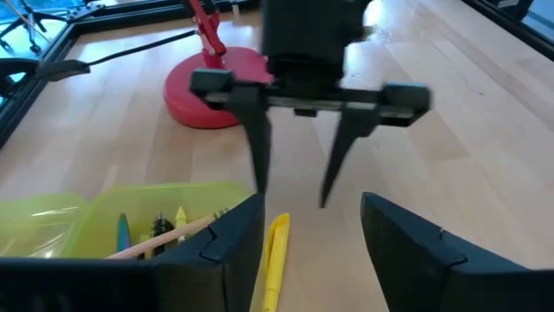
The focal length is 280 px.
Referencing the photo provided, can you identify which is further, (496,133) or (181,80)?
(181,80)

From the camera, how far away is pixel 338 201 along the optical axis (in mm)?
263

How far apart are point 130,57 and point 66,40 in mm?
139

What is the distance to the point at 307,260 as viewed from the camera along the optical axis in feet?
0.75

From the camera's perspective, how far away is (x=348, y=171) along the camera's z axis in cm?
28.6

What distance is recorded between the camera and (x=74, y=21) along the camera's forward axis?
523 mm

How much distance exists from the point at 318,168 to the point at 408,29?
0.33 meters

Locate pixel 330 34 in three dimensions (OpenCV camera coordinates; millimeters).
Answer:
(32, -77, 174)

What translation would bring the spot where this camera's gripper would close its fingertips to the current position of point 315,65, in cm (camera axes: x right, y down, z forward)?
(1.6, -8.7, 9.5)

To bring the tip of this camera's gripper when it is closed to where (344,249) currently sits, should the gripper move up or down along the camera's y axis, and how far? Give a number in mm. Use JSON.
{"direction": "down", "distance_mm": 56}

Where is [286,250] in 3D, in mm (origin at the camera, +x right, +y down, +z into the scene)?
(6, 77, 235)

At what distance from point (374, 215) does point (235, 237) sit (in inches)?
1.84

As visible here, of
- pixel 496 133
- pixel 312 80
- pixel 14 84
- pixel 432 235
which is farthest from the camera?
pixel 14 84

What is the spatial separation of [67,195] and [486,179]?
418mm

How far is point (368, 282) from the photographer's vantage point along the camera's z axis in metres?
0.21

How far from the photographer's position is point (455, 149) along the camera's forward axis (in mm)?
296

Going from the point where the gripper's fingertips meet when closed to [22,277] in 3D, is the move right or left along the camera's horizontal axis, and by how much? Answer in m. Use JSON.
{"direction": "left", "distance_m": 0.042}

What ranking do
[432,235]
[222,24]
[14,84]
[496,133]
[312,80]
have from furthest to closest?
[222,24] > [14,84] > [496,133] > [312,80] > [432,235]

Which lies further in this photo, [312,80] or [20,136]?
[20,136]

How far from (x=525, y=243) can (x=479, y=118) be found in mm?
154

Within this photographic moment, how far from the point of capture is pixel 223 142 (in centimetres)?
32.3

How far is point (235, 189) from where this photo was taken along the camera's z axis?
274 millimetres

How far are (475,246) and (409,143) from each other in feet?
0.86

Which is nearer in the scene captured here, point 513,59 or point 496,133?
point 496,133

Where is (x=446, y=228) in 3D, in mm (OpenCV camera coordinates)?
(144, 60, 239)

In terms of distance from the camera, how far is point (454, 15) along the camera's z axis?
478mm

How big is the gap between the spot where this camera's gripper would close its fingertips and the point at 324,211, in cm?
15.4
